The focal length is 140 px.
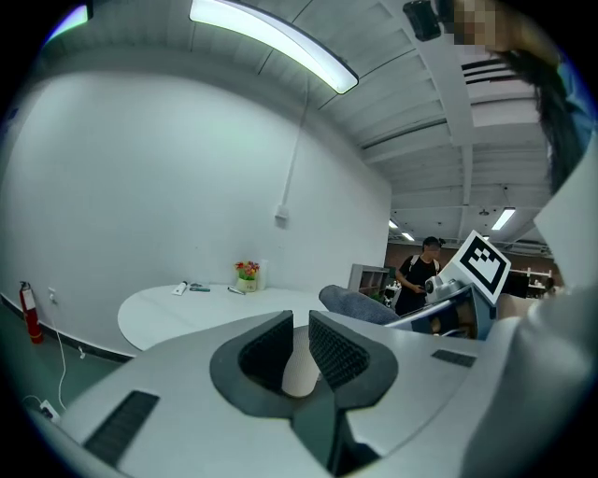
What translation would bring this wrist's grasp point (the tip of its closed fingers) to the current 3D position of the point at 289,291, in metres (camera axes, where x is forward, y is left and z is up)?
(0.924, 0.098, -0.331)

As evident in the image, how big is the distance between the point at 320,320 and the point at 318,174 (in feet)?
4.46

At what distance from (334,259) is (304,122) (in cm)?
140.1

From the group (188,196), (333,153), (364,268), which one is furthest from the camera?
(364,268)

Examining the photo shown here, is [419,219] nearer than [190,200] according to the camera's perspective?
No

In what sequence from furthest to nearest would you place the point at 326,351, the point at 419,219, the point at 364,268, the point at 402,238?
the point at 402,238, the point at 419,219, the point at 364,268, the point at 326,351

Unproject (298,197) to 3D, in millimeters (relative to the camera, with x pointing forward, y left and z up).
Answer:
(1150, 21, 368)

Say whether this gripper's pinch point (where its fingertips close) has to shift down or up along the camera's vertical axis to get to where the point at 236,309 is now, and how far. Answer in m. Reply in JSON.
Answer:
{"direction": "down", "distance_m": 0.274}

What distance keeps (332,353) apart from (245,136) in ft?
4.04

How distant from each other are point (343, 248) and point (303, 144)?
112.9 cm

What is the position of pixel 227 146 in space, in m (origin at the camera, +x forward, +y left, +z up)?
(0.804, 0.510, 0.662)

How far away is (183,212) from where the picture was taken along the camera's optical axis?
0.70 m

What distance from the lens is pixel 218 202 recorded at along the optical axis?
81.8cm

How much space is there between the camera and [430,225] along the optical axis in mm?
3392

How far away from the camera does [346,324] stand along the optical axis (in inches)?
3.38

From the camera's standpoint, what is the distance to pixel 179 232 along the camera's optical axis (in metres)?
0.70

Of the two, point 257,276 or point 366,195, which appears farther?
point 366,195

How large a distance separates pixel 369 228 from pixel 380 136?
3.877ft

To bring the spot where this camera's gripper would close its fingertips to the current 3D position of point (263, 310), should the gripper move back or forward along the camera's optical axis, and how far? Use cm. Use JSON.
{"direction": "forward", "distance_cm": 54.8}

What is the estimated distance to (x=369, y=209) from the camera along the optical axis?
5.834 feet

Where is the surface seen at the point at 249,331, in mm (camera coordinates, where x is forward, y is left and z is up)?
(73, 31, -55)

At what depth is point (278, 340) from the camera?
0.09 m

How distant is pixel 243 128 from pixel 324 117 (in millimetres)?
974

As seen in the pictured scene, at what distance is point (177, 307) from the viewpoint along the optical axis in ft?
1.47

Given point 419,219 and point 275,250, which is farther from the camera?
point 419,219

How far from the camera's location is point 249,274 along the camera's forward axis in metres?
0.83

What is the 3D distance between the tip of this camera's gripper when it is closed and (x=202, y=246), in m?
0.92
